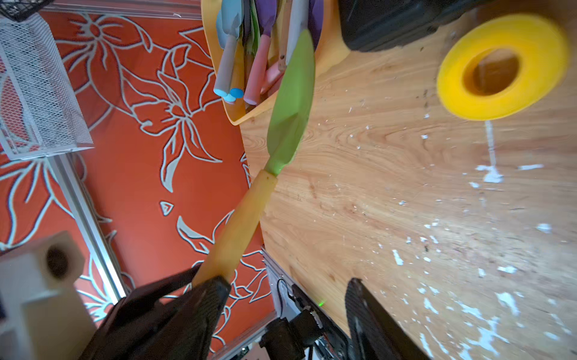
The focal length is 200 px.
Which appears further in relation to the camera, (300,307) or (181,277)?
(300,307)

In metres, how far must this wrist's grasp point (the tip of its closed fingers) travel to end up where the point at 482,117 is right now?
0.172

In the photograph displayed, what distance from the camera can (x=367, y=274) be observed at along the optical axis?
314mm

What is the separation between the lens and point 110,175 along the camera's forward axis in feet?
1.699

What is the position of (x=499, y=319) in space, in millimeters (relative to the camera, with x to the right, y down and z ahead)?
(198, 123, 184)

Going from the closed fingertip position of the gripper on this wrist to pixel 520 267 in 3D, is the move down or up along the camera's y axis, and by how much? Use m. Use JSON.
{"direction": "down", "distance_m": 0.019}

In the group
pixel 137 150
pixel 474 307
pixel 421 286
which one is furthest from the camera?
pixel 137 150

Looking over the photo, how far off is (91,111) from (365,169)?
62.5cm

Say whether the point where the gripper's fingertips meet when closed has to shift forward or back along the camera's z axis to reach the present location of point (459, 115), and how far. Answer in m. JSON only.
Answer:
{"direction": "forward", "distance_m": 0.055}

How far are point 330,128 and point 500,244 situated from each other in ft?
0.689

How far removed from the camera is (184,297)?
0.153m

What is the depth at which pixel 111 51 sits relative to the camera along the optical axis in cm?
49.2

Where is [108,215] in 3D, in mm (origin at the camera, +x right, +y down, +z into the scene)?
(-453, 97, 525)

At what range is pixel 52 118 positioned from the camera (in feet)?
1.379

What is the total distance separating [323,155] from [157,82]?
50.3 centimetres

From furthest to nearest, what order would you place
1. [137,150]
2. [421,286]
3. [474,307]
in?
[137,150] > [421,286] > [474,307]

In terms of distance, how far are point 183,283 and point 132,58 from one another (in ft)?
1.912

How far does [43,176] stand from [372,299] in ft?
2.246

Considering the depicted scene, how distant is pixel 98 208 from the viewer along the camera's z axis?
0.514 meters

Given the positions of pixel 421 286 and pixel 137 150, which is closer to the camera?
pixel 421 286

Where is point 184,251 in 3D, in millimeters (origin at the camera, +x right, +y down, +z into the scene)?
(-305, 220, 632)

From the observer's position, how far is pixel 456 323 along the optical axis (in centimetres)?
21.8

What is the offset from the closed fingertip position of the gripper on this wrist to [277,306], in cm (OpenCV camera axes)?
(-1.9, 42.4, 68.9)

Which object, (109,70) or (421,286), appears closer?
(421,286)

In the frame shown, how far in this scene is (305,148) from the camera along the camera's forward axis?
36.9 centimetres

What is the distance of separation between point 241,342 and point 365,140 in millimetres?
835

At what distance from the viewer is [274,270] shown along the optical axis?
71.0 cm
